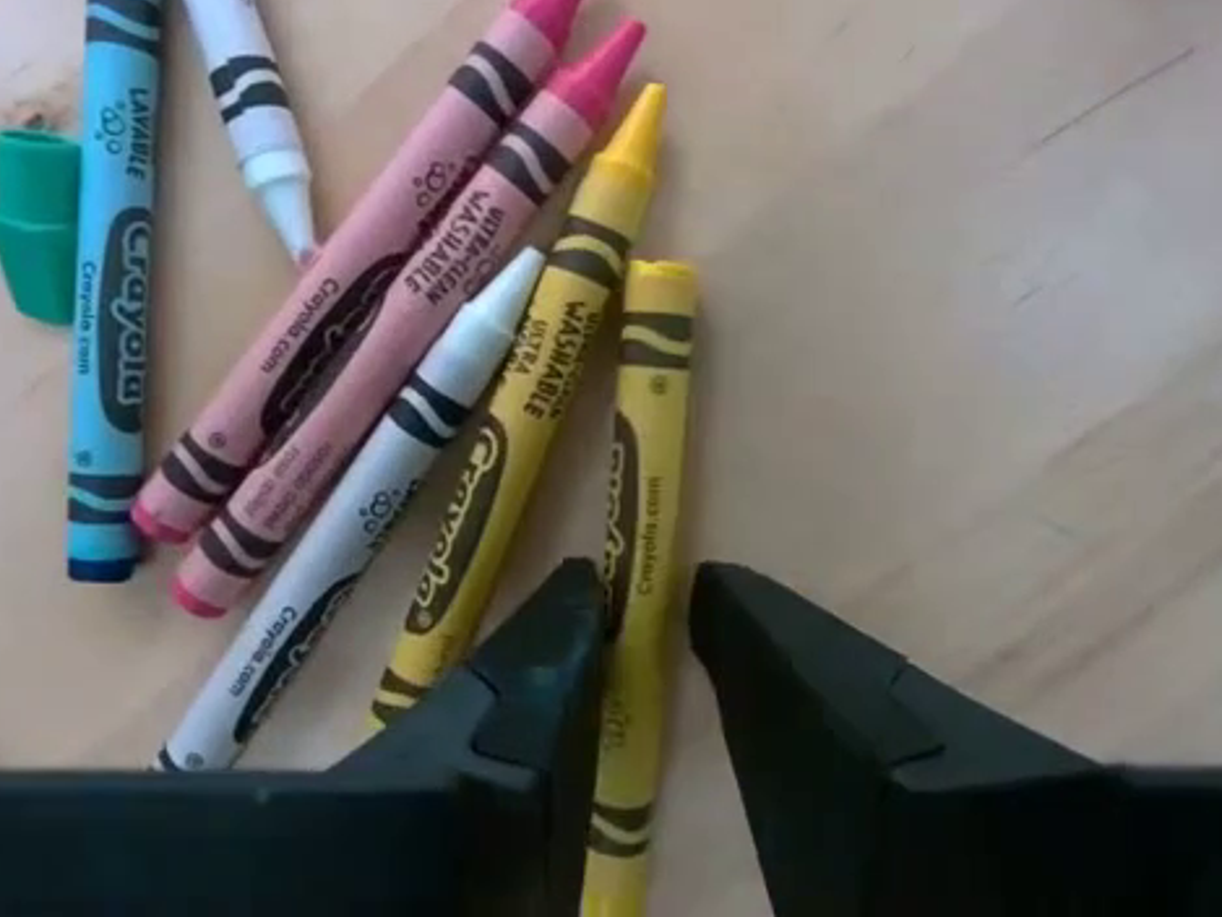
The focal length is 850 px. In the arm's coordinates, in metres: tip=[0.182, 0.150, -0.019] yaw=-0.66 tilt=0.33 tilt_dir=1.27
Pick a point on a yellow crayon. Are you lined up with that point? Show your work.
Yellow crayon: at (637, 566)
Spot straight below the gripper: (667, 602)
Offset right in the picture ≈ -0.003 m
Offset up in the picture ≈ 0.007 m
Picture right, in the arm's axes = (cos(yaw), sin(yaw)) = (cos(-0.66), sin(-0.66)) = (0.790, -0.613)
Picture up, in the arm's axes = (-sin(yaw), cos(yaw)) = (0.613, 0.790)
Move = offset right * picture right + offset up * picture up = -0.003 * (0.790, -0.613) + 0.007 * (0.613, 0.790) = (0.002, 0.007) m
Goal = tip + move = (0.182, 0.150) + (0.002, 0.007) = (0.184, 0.157) m
Distance to move = sqrt(0.002^2 + 0.007^2) = 0.007 m
Lined up (within 0.02 m)? 0.007 < 0.02, so yes
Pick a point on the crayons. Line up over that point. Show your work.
Crayons: at (376, 394)
Spot straight below the gripper: (667, 602)
Offset right in the picture ≈ -0.034 m
Offset up in the picture ≈ 0.026 m
Picture right, in the arm's axes = (cos(yaw), sin(yaw)) = (cos(-0.66), sin(-0.66)) = (0.790, -0.613)
Picture up, in the arm's axes = (-sin(yaw), cos(yaw)) = (0.613, 0.790)
Move = offset right * picture right + offset up * picture up = -0.034 * (0.790, -0.613) + 0.026 * (0.613, 0.790) = (-0.011, 0.041) m
Goal = tip + move = (0.182, 0.150) + (-0.011, 0.041) = (0.171, 0.191) m
Distance to move = sqrt((-0.011)^2 + 0.041^2) = 0.042 m
Lined up already (within 0.02 m)? 0.042 >= 0.02, so no
